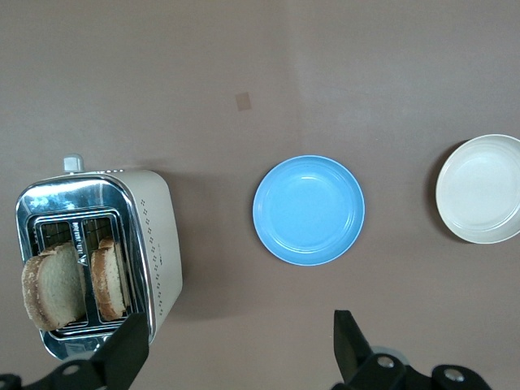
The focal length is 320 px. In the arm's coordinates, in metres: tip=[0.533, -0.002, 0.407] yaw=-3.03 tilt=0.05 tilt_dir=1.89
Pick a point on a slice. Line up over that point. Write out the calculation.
Slice: at (53, 274)
Where the gripper would land: (254, 203)
Error right in the image ≈ -0.243 m
Error up in the image ≈ -0.053 m
Image right, in the arm's axes = (cos(yaw), sin(yaw)) = (cos(-3.03), sin(-3.03)) = (-0.994, -0.111)
Image up, in the arm's axes = (-sin(yaw), cos(yaw)) = (0.111, -0.994)
Move = error right × image right + error up × image up = -0.243 × (-0.994, -0.111) + (-0.053) × (0.111, -0.994) = (0.236, 0.080) m
New position = tip + move = (0.533, -0.002) + (0.236, 0.080) = (0.769, 0.078) m
Distance to move = √(0.236² + 0.080²) = 0.249 m
Lined up to begin with (within 0.02 m)? 0.249 ≥ 0.02, so no
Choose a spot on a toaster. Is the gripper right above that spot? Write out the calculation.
Toaster: at (82, 207)
Where the gripper would land: (254, 203)
Error right in the image ≈ -0.209 m
Error up in the image ≈ 0.025 m
Image right, in the arm's axes = (cos(yaw), sin(yaw)) = (cos(-3.03), sin(-3.03)) = (-0.994, -0.111)
Image up, in the arm's axes = (-sin(yaw), cos(yaw)) = (0.111, -0.994)
Move = error right × image right + error up × image up = -0.209 × (-0.994, -0.111) + 0.025 × (0.111, -0.994) = (0.211, -0.002) m
New position = tip + move = (0.533, -0.002) + (0.211, -0.002) = (0.744, -0.004) m
Distance to move = √(0.211² + (-0.002)²) = 0.211 m
Lined up (within 0.02 m)? 0.211 ≥ 0.02, so no
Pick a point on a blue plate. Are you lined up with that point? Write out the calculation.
Blue plate: at (309, 203)
Where the gripper would land: (254, 203)
Error right in the image ≈ 0.100 m
Error up in the image ≈ -0.004 m
Image right, in the arm's axes = (cos(yaw), sin(yaw)) = (cos(-3.03), sin(-3.03)) = (-0.994, -0.111)
Image up, in the arm's axes = (-sin(yaw), cos(yaw)) = (0.111, -0.994)
Move = error right × image right + error up × image up = 0.100 × (-0.994, -0.111) + (-0.004) × (0.111, -0.994) = (-0.100, -0.007) m
New position = tip + move = (0.533, -0.002) + (-0.100, -0.007) = (0.433, -0.009) m
Distance to move = √((-0.100)² + (-0.007)²) = 0.100 m
Lined up (within 0.02 m)? 0.100 ≥ 0.02, so no
